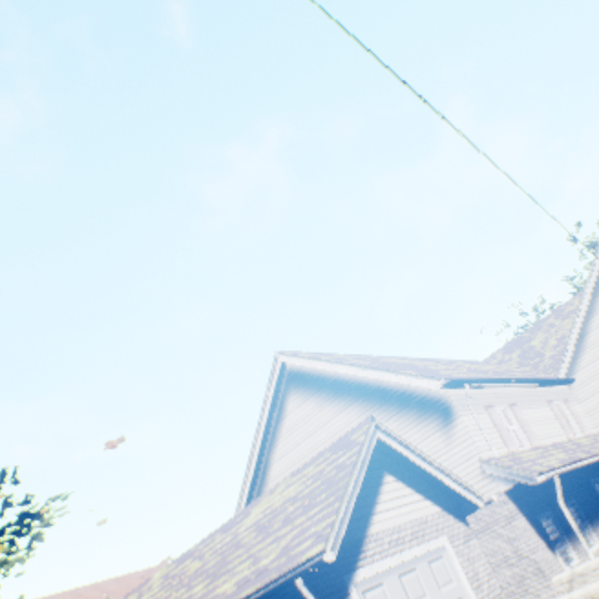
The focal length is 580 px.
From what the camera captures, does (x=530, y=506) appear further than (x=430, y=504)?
Yes

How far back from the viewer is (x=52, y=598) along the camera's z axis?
3788 cm

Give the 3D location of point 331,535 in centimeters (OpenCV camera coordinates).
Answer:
(59, 405, 968)

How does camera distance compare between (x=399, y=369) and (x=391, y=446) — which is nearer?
(x=391, y=446)

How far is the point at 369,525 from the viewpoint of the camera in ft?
37.0

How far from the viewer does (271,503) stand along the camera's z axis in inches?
537

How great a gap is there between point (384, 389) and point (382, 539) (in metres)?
7.41

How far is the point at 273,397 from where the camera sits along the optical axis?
21.2m

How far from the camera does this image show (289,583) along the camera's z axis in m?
9.68

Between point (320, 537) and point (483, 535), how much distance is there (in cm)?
771

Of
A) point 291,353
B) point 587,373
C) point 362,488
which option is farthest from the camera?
point 587,373

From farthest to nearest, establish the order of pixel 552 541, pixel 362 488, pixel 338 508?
pixel 552 541
pixel 362 488
pixel 338 508

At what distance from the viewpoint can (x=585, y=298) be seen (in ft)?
75.9

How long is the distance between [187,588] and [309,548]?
5535 mm

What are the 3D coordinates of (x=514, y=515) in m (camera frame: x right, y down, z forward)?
(5.81, 5.88, 14.77)

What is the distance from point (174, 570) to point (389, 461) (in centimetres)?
735

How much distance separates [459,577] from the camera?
39.3ft

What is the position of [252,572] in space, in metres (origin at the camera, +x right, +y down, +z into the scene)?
(-0.83, 5.30, 11.15)

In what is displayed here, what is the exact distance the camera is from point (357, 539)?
10817 mm

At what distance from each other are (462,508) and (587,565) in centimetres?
356

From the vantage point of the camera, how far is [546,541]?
49.1 feet

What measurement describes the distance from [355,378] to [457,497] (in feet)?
21.3

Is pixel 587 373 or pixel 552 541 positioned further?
pixel 587 373
